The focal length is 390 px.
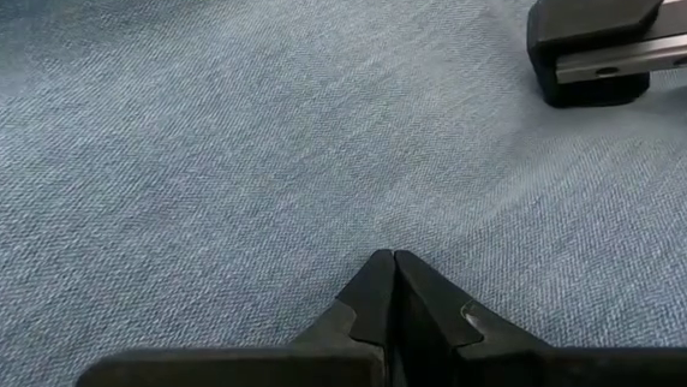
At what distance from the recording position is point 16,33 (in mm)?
125

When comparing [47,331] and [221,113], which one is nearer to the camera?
[47,331]

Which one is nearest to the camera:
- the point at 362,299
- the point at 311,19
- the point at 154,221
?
the point at 362,299

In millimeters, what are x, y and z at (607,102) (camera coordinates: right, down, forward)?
(110, -38, 159)

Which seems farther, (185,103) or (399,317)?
(185,103)

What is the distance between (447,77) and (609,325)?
0.108m

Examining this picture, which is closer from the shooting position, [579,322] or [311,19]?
[579,322]

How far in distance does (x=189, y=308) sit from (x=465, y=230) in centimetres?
9.0

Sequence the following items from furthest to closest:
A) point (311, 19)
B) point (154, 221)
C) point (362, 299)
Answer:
point (311, 19), point (154, 221), point (362, 299)

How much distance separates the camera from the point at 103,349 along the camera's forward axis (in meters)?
0.098

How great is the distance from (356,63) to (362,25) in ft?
0.066

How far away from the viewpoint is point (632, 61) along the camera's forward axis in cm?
13.5

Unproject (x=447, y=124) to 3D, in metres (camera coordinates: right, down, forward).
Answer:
(0.041, -0.027, 0.152)

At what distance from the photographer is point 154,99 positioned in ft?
0.424

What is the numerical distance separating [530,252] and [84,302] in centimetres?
13.3

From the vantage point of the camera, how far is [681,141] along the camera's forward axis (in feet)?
0.470

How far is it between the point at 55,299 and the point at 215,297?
0.039 m

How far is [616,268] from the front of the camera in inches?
4.81

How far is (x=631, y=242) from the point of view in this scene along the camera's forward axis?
126 mm

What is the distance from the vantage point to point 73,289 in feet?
0.333

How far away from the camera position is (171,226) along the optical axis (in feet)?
0.375

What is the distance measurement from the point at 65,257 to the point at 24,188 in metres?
0.024

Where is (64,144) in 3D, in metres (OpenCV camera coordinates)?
(-0.083, -0.014, 0.117)
